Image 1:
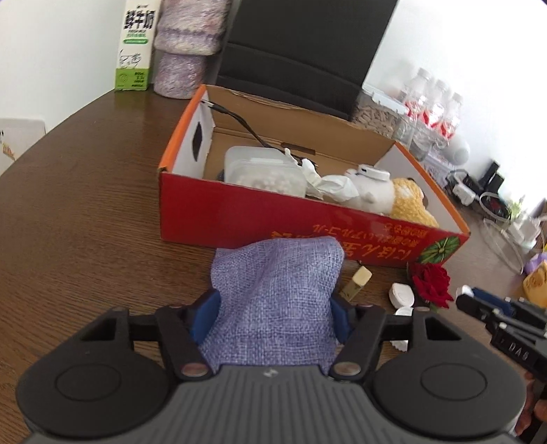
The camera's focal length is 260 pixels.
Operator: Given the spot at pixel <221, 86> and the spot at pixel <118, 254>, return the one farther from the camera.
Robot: The spot at pixel <221, 86>
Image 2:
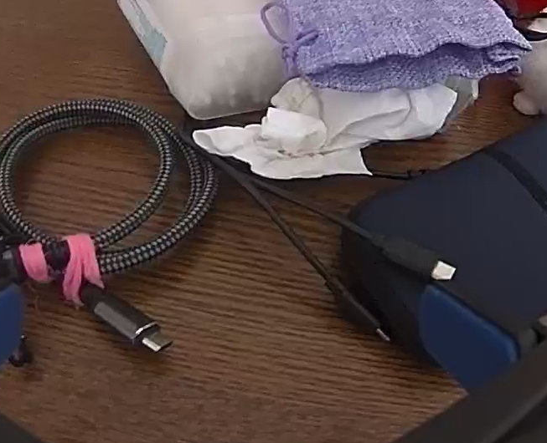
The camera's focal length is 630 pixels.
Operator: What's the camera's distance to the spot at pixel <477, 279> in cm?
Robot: 20.3 centimeters
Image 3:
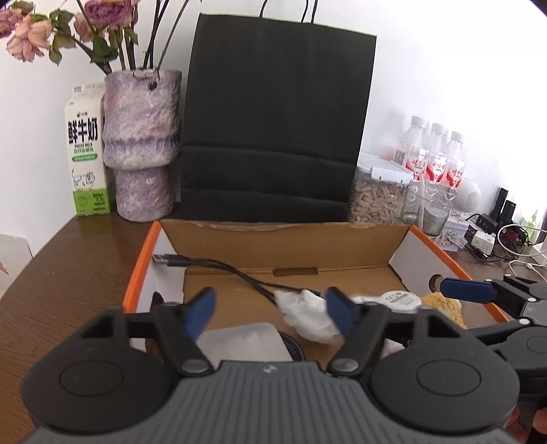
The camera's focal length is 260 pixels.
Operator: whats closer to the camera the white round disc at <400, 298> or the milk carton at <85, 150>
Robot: The white round disc
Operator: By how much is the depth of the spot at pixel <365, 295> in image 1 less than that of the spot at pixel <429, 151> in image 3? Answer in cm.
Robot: 20.0 centimeters
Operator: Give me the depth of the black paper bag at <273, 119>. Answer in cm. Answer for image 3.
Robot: 33.0 centimeters
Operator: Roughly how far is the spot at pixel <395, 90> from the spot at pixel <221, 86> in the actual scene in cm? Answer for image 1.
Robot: 40.2 centimeters
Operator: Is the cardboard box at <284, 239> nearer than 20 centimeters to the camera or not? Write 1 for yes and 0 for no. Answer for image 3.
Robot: 0
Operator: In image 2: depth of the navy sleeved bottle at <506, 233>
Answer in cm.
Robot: 21.4 centimeters
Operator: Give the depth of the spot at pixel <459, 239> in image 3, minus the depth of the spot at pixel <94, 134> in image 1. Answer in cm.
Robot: 11.5 centimeters
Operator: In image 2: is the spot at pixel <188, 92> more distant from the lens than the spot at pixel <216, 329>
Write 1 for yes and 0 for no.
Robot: 1
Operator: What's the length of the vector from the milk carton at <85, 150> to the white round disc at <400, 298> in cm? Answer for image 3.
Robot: 49.1 centimeters
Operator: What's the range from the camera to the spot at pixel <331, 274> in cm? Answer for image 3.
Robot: 32.6 centimeters
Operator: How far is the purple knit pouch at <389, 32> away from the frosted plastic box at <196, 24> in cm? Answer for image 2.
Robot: 7.7 centimeters
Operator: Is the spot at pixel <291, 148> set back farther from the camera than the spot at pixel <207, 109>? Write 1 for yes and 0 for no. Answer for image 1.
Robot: 1
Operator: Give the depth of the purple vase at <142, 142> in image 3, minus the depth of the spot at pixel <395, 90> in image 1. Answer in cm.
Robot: -20.2 centimeters
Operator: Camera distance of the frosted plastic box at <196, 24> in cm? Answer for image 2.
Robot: 23.9 centimeters
